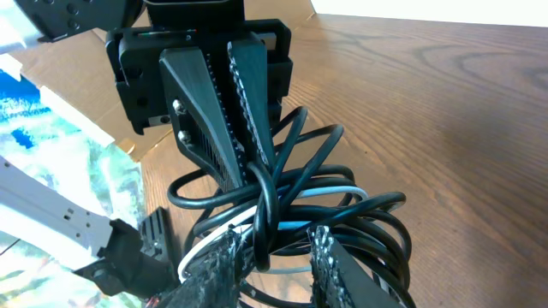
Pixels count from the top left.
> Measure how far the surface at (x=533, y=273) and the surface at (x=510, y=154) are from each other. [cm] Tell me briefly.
I'd say 14.8 cm.
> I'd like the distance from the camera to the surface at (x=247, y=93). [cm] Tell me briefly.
12.9 cm, roughly.
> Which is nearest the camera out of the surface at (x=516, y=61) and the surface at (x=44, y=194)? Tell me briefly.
The closer one is the surface at (x=44, y=194).
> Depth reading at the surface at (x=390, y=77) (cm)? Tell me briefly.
About 56.5 cm.
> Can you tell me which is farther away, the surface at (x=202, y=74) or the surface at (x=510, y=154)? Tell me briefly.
the surface at (x=510, y=154)
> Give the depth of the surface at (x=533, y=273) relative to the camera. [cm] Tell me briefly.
That's 26.8 cm.
